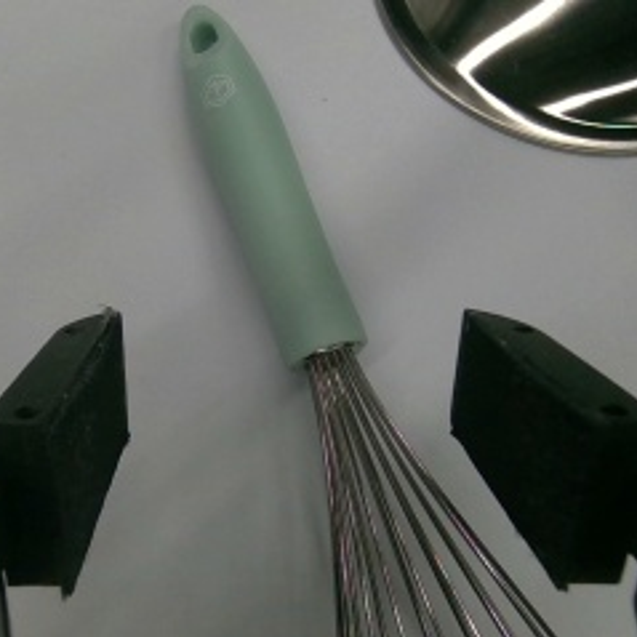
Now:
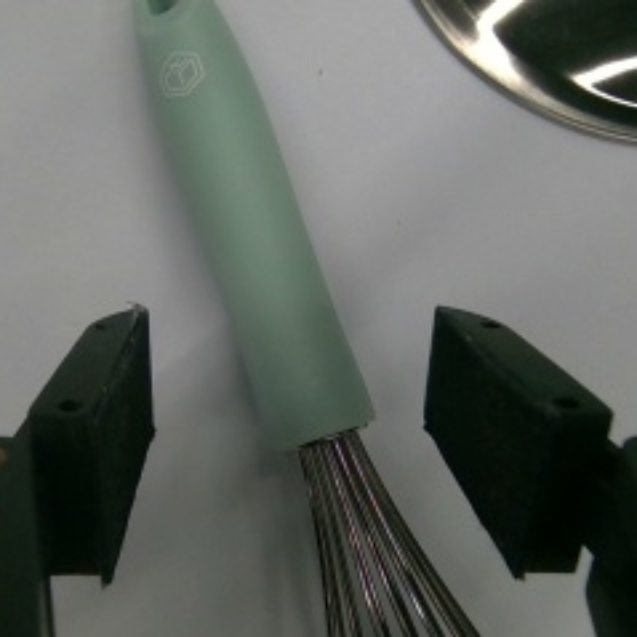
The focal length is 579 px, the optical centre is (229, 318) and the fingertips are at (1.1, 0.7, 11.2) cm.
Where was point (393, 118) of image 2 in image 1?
[384, 135]
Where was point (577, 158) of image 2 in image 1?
[539, 166]
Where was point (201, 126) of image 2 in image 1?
[232, 128]
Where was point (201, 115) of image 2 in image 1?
[233, 123]
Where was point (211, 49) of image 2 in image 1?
[241, 74]
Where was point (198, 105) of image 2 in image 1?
[231, 114]
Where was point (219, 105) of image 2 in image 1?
[247, 112]
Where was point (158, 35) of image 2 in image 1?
[200, 66]
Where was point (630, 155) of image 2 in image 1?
[584, 163]
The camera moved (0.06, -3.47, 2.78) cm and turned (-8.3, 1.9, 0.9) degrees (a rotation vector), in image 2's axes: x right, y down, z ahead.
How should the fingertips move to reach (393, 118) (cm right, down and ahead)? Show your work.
In image 1: (384, 135)
Lens distortion: small
Corrected for the turn = (384, 135) rotated by (8.3, -1.9, -0.9) degrees = (368, 37)
Parallax in y = 37 − 118 = -81 px
Pixels from centre = 37 − 318 = -281 px
Depth = (focal length × move down − pixels from centre × move ahead) / parallax = (579 × (-3.47) − (-281) × 2.78) / (-81) = (-2009.13 − (-781.18)) / (-81) = -1227.95 / (-81) = 15.2 cm
Right of the camera = (x − centre x) × depth / focal length = (393 − 229) × 15.2 / 579 = 4.3 cm
Down from the camera = (y − centre y) × depth / focal length = (118 − 318) × 15.2 / 579 = -5.3 cm
Offset = (right, down, depth) − fingertips = (4.3, -5.3, 15.2) − (1.1, 0.7, 11.2) = (3.2, -6.0, 4.0) cm
Between the fingers? no
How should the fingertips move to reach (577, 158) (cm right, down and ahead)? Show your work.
In image 1: (539, 166)
Lens distortion: small
Corrected for the turn = (539, 166) rotated by (8.3, -1.9, -0.9) degrees = (526, 71)
Parallax in y = 71 − 158 = -87 px
Pixels from centre = 71 − 318 = -247 px
Depth = (focal length × move down − pixels from centre × move ahead) / parallax = (579 × (-3.47) − (-247) × 2.78) / (-87) = (-2009.13 − (-686.66)) / (-87) = -1322.47 / (-87) = 15.2 cm
Right of the camera = (x − centre x) × depth / focal length = (577 − 229) × 15.2 / 579 = 9.1 cm
Down from the camera = (y − centre y) × depth / focal length = (158 − 318) × 15.2 / 579 = -4.2 cm
Offset = (right, down, depth) − fingertips = (9.1, -4.2, 15.2) − (1.1, 0.7, 11.2) = (8.0, -4.9, 4.0) cm
Between the fingers? no
